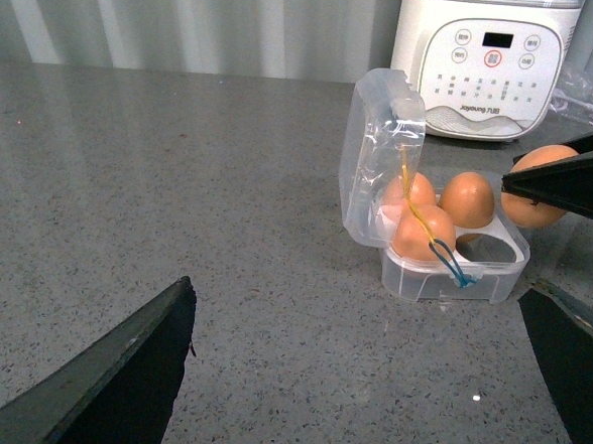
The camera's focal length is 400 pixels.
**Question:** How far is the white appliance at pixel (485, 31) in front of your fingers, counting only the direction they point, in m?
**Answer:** The white appliance at pixel (485, 31) is 0.399 m ahead.

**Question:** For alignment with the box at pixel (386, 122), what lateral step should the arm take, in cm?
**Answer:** My estimate is 2.6 cm to the right.

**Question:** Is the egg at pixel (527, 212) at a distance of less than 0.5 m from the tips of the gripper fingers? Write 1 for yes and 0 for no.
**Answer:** 1

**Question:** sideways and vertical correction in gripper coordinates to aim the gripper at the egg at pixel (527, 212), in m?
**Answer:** To line the gripper up with the egg at pixel (527, 212) in its own frame, it should move 0.125 m to the right and 0.063 m down.

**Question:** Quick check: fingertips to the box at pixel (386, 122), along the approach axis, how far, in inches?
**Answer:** The box at pixel (386, 122): 5.3 in.

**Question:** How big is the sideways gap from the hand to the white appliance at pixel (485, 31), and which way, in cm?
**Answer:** Looks like 17.1 cm to the right.

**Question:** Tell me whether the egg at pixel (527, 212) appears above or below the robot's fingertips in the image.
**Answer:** The egg at pixel (527, 212) appears above the robot's fingertips in the image.

